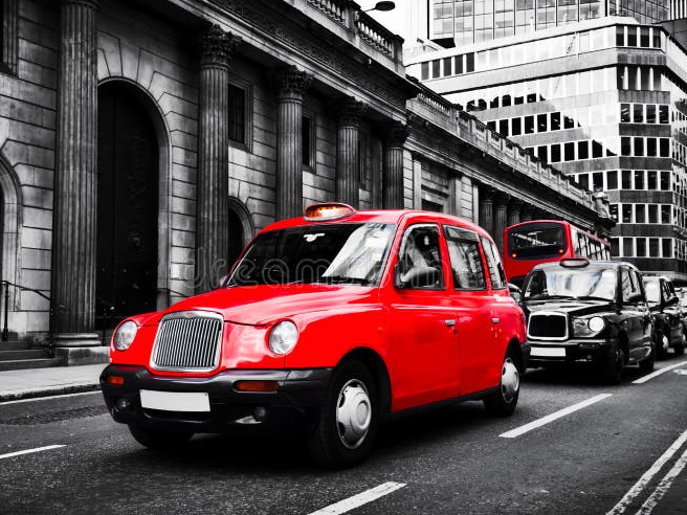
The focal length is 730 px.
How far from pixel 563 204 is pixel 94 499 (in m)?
53.3

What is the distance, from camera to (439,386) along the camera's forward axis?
256 inches

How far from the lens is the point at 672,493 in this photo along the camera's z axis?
4758mm

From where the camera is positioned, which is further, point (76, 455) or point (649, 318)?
point (649, 318)

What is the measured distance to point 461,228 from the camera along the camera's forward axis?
756cm

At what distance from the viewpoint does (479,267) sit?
25.5ft

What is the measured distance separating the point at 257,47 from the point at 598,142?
57687mm

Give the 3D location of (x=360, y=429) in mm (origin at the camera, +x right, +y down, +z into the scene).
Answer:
(128, 1276, 5429)

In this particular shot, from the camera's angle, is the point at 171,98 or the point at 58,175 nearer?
the point at 58,175

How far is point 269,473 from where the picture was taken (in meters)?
5.19

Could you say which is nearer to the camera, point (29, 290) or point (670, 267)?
point (29, 290)

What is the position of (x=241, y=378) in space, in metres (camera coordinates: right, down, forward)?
(-0.69, 0.81, 4.93)

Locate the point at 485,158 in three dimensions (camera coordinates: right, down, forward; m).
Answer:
(7.51, -5.24, 38.87)

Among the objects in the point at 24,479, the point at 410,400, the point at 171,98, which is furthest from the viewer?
the point at 171,98

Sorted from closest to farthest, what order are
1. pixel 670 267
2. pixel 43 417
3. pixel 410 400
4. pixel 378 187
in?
1. pixel 410 400
2. pixel 43 417
3. pixel 378 187
4. pixel 670 267

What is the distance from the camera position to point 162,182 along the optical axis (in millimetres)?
18442

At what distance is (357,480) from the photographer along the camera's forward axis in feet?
16.5

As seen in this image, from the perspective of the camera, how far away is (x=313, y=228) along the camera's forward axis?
6.68 m

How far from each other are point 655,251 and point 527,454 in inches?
2842

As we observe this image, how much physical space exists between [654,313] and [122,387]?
14.2m

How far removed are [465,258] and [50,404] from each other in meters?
5.54

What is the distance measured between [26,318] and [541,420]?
1084cm

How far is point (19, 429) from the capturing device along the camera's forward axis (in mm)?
7224
